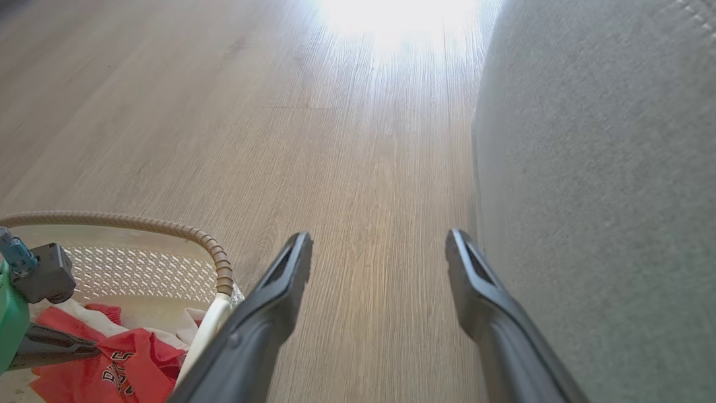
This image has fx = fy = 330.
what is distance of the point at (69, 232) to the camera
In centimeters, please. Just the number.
31.2
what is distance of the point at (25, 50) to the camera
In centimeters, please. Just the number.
89.0
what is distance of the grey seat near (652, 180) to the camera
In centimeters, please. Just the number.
10.4
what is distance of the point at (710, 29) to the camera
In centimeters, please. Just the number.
9.8
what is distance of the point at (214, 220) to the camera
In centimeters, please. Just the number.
49.3
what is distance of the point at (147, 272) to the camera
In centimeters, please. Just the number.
33.7
